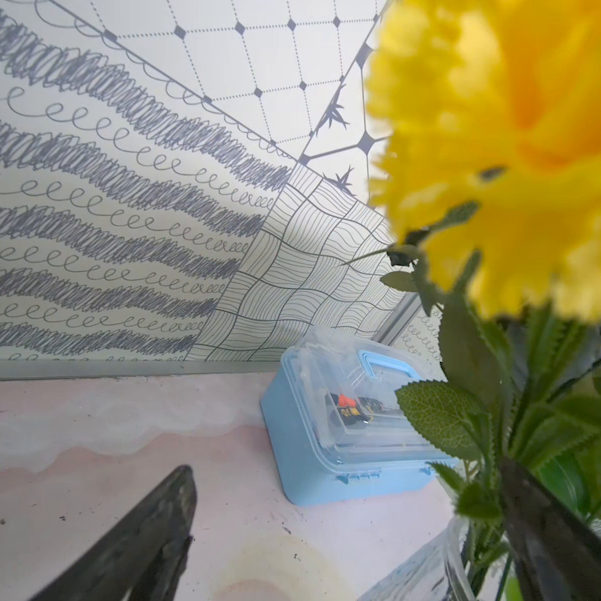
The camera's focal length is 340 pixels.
<question>What's the distance from the claw tips to the leaf at 436,405? (in cm) Round it.</question>
<answer>7</answer>
